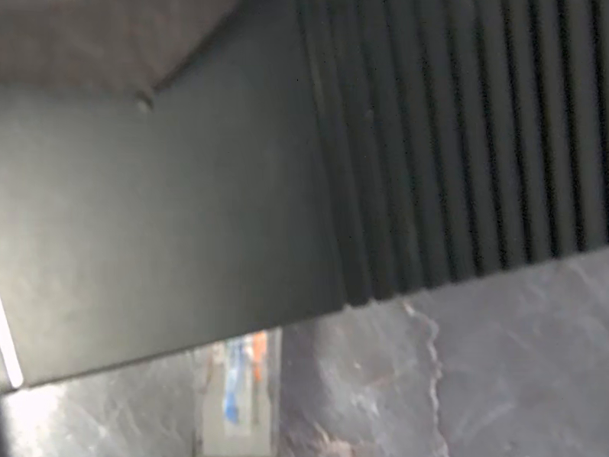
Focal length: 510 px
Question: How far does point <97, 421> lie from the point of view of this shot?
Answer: 0.086 m

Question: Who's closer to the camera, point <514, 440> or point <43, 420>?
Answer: point <43, 420>

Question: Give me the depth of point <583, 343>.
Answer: 0.104 m

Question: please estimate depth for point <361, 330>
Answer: 0.094 m

